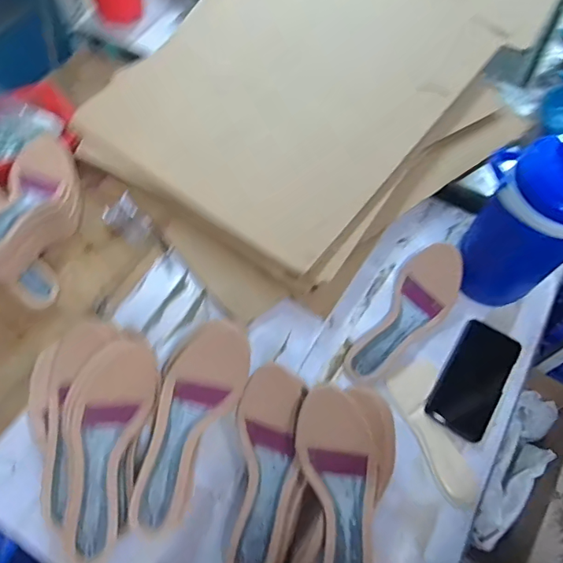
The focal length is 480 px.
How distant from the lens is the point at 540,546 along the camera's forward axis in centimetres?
136.5

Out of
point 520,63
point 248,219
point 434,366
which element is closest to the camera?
point 434,366

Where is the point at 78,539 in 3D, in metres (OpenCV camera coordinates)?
(-0.217, 0.276, 0.482)

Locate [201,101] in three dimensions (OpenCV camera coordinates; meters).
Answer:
(-0.127, -0.281, 0.752)

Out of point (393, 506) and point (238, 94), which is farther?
point (238, 94)

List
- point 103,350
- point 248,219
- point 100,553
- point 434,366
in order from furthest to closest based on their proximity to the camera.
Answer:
point 248,219, point 434,366, point 103,350, point 100,553

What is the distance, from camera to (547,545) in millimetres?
1363

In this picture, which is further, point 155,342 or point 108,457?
point 155,342

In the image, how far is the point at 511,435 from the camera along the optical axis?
3.898 feet

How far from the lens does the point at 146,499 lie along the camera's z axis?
19.62 inches

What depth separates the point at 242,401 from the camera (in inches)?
21.80

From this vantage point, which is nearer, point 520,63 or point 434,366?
point 434,366

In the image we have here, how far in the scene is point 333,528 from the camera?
0.499 metres

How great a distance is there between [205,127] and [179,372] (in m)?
0.412

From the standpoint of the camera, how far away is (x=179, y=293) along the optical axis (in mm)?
715

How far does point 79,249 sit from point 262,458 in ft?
1.443

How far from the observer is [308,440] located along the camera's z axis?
0.526 meters

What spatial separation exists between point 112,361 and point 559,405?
1.091 metres

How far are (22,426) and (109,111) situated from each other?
499 mm

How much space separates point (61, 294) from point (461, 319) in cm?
58.8

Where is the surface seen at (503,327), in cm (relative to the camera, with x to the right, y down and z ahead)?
(32.1, 6.7, 70.7)

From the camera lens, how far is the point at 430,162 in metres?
0.795

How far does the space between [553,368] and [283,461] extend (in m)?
1.162
